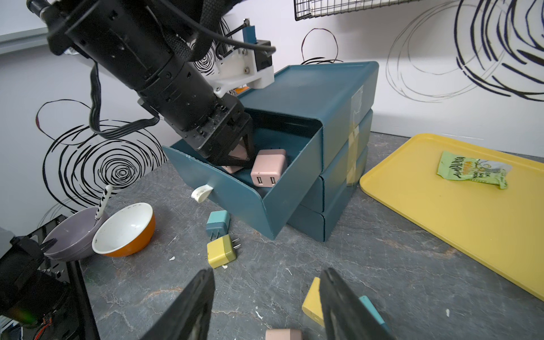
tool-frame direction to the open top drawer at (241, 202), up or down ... down
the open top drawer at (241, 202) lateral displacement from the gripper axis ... 2.6 cm to the left
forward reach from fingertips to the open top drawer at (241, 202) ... 9.1 cm
